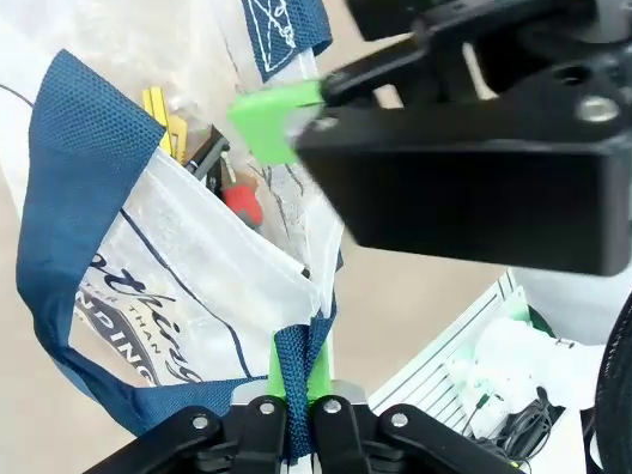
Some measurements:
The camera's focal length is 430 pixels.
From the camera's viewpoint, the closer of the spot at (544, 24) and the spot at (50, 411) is the spot at (544, 24).
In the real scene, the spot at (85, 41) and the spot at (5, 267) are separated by 21 centimetres, point to point.
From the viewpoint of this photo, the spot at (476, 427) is 75 centimetres away.
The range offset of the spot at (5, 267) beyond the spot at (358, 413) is 20 centimetres.
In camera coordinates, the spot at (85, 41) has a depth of 32 centimetres.
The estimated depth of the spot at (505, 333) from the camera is 68 centimetres.
